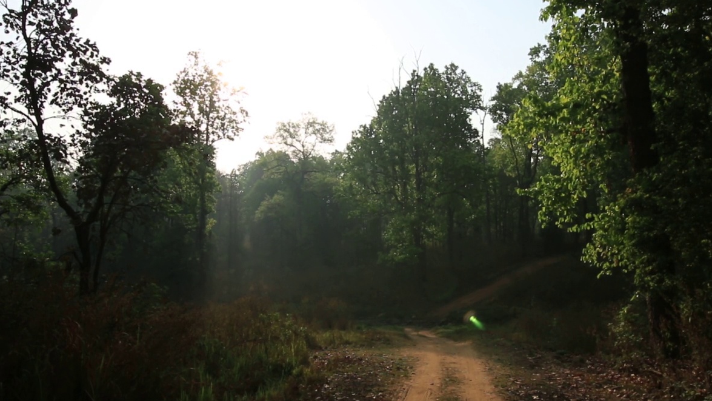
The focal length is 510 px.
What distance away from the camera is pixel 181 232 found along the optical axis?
143 ft

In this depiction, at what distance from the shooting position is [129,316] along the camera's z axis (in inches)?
341

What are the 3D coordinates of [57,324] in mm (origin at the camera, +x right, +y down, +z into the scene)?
(-4226, 1749, 7237)

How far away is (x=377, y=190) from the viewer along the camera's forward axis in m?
37.1

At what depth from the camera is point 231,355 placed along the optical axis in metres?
11.3

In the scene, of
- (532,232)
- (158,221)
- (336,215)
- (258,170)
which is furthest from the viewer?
(258,170)

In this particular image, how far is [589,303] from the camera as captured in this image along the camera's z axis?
25.3 meters

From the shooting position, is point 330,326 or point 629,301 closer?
point 629,301

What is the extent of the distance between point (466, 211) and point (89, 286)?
26666mm

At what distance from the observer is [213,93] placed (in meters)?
35.0

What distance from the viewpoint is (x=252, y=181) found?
259ft

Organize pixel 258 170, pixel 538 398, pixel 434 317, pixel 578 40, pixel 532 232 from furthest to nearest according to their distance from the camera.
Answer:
1. pixel 258 170
2. pixel 532 232
3. pixel 434 317
4. pixel 578 40
5. pixel 538 398

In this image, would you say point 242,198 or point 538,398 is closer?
point 538,398

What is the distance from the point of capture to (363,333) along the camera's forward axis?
19.0 meters

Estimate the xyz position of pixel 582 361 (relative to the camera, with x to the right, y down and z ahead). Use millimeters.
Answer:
(5623, 3999, 12651)

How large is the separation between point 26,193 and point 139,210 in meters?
5.22

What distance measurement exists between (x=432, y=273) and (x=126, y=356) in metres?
32.7

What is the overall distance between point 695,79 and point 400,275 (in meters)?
29.8

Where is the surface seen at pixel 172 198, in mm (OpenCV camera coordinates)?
(-5408, -53, 15048)

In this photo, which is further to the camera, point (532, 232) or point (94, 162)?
point (532, 232)

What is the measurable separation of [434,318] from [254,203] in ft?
145

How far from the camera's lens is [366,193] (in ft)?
123

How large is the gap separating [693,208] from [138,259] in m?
44.4
